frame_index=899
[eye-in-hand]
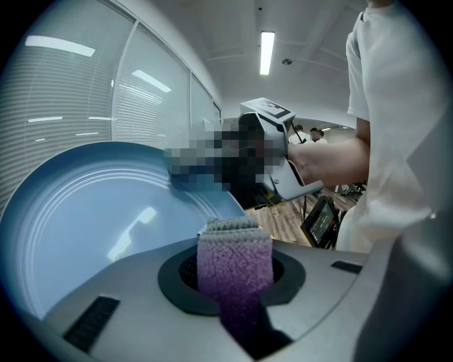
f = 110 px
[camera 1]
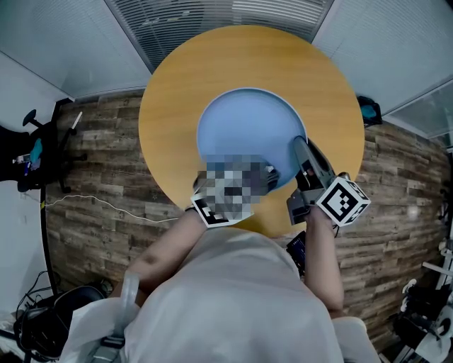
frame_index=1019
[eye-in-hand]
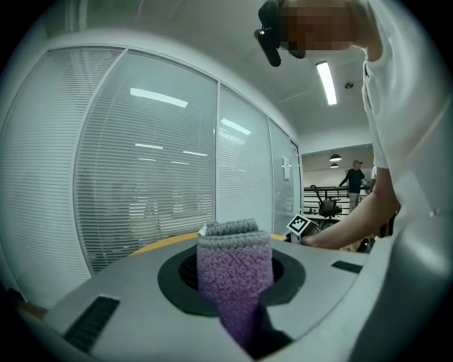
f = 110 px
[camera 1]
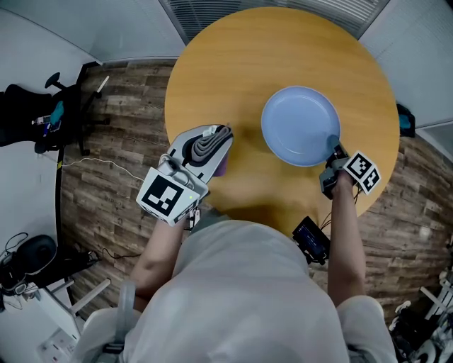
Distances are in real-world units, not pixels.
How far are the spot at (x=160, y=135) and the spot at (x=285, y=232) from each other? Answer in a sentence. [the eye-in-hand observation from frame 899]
A string stretched from the spot at (x=160, y=135) to the spot at (x=285, y=232) would measure 186cm.
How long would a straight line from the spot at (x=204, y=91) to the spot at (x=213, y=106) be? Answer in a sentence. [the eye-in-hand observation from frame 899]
The estimated distance from the spot at (x=213, y=106) to the spot at (x=204, y=91) is 59cm.
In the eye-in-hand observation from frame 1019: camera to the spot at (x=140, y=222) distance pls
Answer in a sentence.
Seen from the camera, the spot at (x=140, y=222) lies at a depth of 59cm.
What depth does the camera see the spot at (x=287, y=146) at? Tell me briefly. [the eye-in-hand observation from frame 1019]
The spot at (x=287, y=146) lies at roughly 227cm from the camera.
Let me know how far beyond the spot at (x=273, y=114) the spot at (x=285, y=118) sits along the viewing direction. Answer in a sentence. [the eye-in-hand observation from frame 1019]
Relative to the camera, the spot at (x=285, y=118) is deeper than the spot at (x=273, y=114) by 44cm.
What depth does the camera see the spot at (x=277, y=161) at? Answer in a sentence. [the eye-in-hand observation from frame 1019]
The estimated depth of the spot at (x=277, y=161) from the camera is 184cm.
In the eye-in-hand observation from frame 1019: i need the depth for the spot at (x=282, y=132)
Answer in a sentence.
The spot at (x=282, y=132) has a depth from the camera of 215cm.
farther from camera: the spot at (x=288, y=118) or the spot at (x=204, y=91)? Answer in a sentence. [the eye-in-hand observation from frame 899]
From the camera's viewpoint, the farther of the spot at (x=288, y=118) and the spot at (x=204, y=91) is the spot at (x=204, y=91).
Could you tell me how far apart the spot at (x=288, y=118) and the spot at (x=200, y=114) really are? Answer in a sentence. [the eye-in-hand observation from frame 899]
Taking depth into account, the spot at (x=288, y=118) and the spot at (x=200, y=114) are 198cm apart.
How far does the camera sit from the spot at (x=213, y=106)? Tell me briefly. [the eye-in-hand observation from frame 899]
The spot at (x=213, y=106) is at a depth of 233cm.
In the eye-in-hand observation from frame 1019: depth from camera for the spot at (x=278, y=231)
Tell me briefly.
The spot at (x=278, y=231) is at a depth of 178cm.
